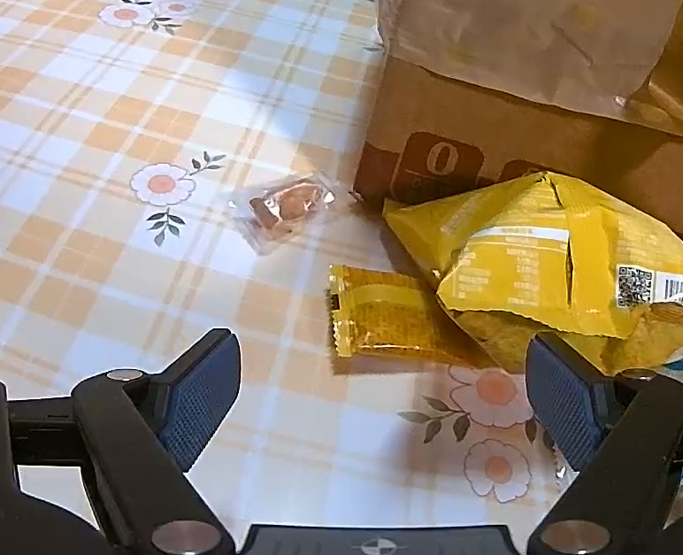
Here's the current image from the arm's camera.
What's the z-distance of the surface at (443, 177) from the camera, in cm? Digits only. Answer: 29.0
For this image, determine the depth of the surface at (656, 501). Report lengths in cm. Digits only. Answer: 7.0
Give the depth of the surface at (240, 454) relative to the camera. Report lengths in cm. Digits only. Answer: 22.1
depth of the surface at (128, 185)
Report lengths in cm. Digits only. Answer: 29.5
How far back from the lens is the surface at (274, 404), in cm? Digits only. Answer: 23.6
